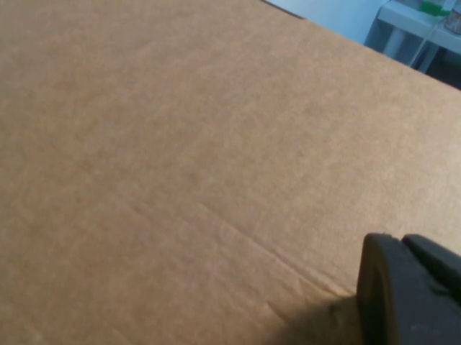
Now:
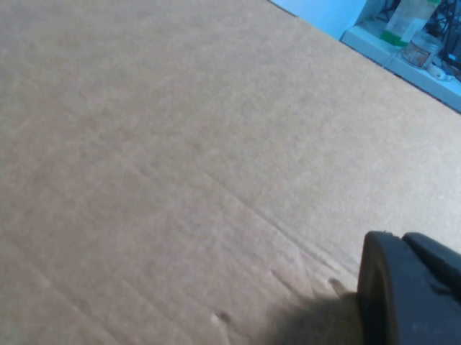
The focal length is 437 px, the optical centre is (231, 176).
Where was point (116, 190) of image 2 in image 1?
[109, 233]
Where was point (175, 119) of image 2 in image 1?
[171, 150]
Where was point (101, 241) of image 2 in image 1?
[92, 289]
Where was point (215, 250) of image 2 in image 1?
[209, 286]
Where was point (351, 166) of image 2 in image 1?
[359, 177]
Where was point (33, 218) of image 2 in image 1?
[27, 272]
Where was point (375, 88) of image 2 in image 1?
[389, 86]
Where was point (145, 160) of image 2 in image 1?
[140, 198]
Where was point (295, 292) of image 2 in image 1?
[292, 323]
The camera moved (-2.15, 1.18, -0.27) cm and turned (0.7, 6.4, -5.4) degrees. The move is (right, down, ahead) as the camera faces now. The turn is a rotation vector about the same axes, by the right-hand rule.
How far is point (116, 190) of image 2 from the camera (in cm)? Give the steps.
Same point in image 1: (109, 233)
Lens distortion: small
Corrected for the turn = (109, 233) rotated by (-0.7, -6.4, 5.4) degrees = (49, 226)
Disparity in x = 49 - 116 = -67 px
Pixels from centre = 49 - 231 = -182 px
Depth = (focal length * move right - pixels from centre * move ahead) / disparity = (437 * (-2.15) - (-182) * (-0.27)) / (-67) = (-939.55 - 49.14) / (-67) = -988.69 / (-67) = 14.8 cm
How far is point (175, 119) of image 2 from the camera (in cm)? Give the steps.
Same point in image 1: (171, 150)
Lens distortion: small
Corrected for the turn = (171, 150) rotated by (-0.7, -6.4, 5.4) degrees = (123, 147)
Disparity in x = 123 - 175 = -52 px
Pixels from centre = 123 - 231 = -108 px
Depth = (focal length * move right - pixels from centre * move ahead) / disparity = (437 * (-2.15) - (-108) * (-0.27)) / (-52) = (-939.55 - 29.16) / (-52) = -968.71 / (-52) = 18.6 cm
